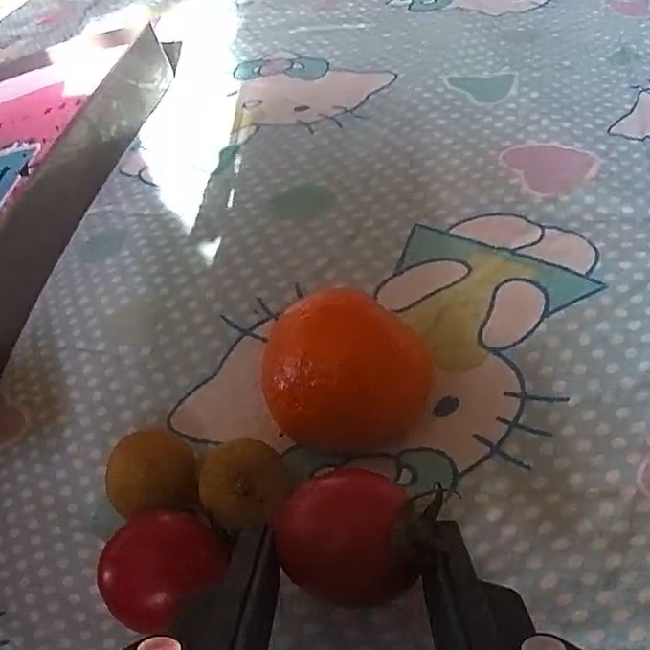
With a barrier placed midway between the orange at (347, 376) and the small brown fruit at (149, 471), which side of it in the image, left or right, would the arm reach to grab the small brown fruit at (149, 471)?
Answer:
left
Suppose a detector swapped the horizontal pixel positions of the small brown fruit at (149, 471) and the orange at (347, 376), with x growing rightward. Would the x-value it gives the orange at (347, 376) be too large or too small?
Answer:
too small
